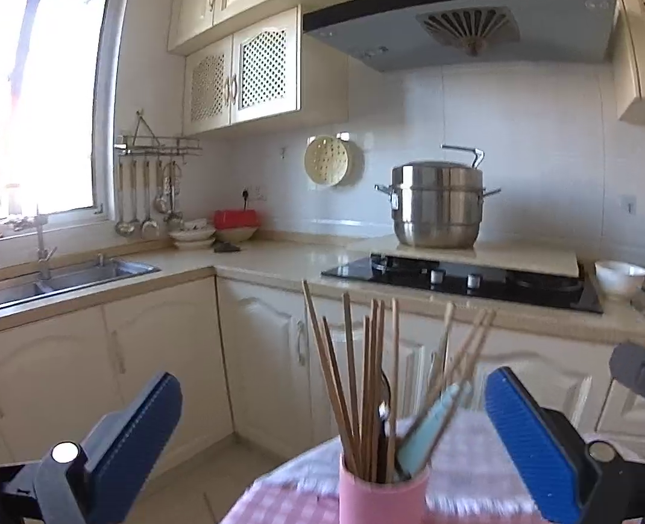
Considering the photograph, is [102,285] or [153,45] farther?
[153,45]

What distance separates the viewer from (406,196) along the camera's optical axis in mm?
1034

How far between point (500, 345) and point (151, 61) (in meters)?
1.848

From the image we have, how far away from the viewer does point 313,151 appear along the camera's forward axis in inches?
62.52

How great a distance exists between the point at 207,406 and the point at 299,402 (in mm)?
401

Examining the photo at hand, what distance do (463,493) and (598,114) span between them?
1236 mm

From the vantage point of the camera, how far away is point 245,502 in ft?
1.160

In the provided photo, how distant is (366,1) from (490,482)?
1.111 metres

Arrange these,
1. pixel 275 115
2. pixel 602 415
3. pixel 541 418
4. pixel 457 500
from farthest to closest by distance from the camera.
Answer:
pixel 275 115 > pixel 602 415 > pixel 457 500 > pixel 541 418

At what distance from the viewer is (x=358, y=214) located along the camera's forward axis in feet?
5.159

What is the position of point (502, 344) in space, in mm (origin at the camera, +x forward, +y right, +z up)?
(735, 396, -180)

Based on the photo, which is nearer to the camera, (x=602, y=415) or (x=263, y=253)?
(x=602, y=415)

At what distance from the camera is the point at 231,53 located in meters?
1.435

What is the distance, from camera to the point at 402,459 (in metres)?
0.301

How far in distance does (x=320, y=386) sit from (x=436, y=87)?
1.150m

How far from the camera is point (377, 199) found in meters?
1.507

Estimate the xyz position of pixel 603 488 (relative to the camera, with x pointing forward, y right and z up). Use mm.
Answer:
(48, 57, -46)

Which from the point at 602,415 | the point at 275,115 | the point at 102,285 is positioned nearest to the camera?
the point at 602,415

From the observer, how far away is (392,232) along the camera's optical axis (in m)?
1.494

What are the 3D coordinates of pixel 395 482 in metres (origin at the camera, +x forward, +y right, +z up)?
(0.289, 0.065, -0.199)

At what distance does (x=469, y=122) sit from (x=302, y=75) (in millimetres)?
642

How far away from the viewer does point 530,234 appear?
3.787ft

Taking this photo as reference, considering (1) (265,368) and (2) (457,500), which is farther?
(1) (265,368)
